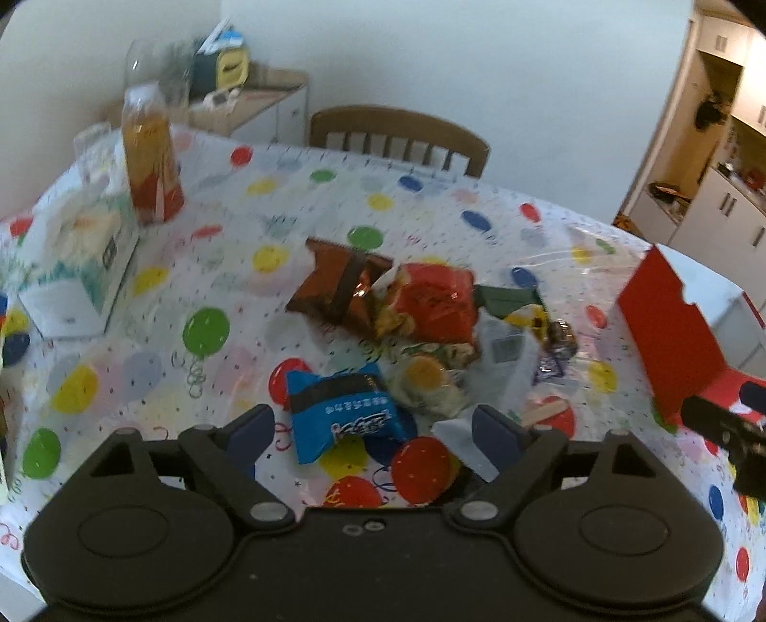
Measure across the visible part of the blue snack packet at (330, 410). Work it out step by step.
Physical size ~ 7.0 cm
Edge pixels: (290, 420), (390, 397)
Size in the image = sqrt((390 - 290)**2 + (420 - 397)**2) = 103 px
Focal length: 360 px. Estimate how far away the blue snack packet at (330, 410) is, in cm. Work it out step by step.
Distance from the camera = focal length * physical size / size in the image = 360 * 7.0 / 103 = 24.5 cm
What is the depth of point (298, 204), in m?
0.446
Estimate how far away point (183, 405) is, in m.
0.238
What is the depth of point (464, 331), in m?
0.273
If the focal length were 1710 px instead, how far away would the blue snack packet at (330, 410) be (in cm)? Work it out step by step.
Distance from the camera = focal length * physical size / size in the image = 1710 * 7.0 / 103 = 116.2 cm
